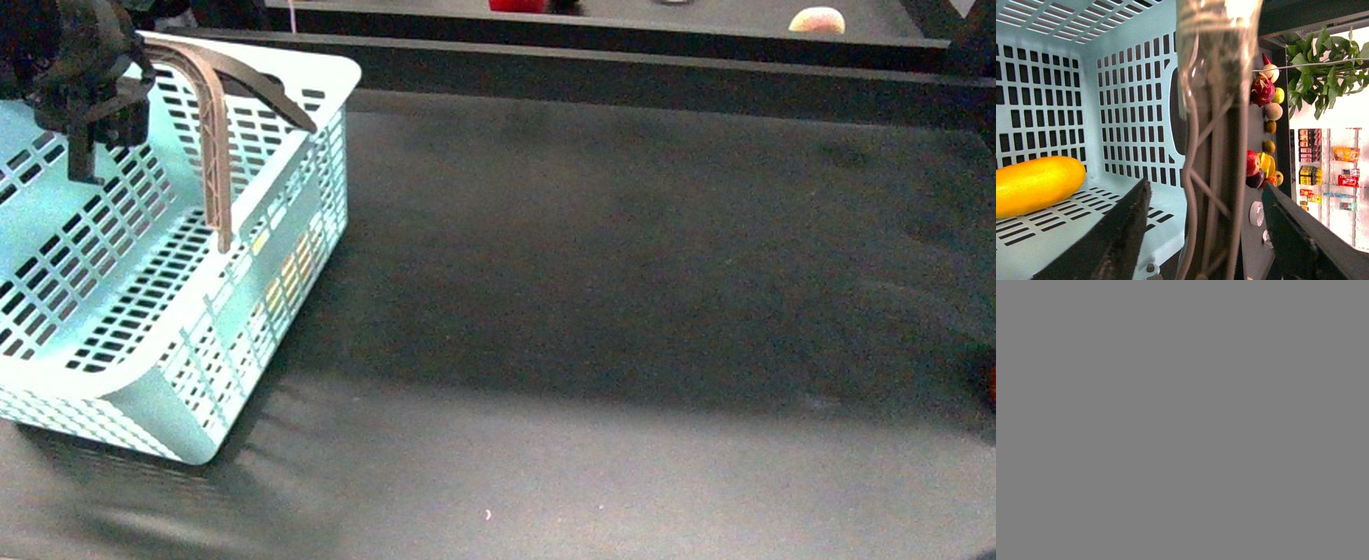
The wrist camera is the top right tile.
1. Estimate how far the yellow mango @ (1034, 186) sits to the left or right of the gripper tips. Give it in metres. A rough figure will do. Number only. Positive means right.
-0.17
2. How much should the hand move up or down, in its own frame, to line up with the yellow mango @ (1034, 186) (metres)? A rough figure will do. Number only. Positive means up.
-0.09
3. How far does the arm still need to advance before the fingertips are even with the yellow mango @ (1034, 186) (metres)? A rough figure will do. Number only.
0.11
